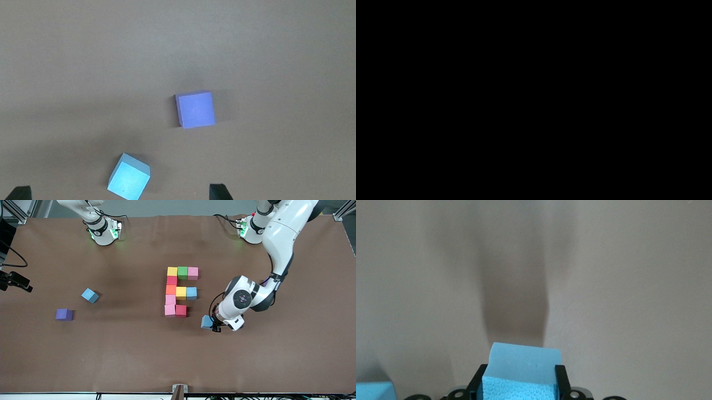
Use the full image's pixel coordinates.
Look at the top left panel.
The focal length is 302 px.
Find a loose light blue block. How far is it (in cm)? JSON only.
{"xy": [127, 178], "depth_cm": 55.2}
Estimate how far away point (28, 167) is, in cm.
60.9
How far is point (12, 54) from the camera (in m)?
0.599
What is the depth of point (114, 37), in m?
0.599
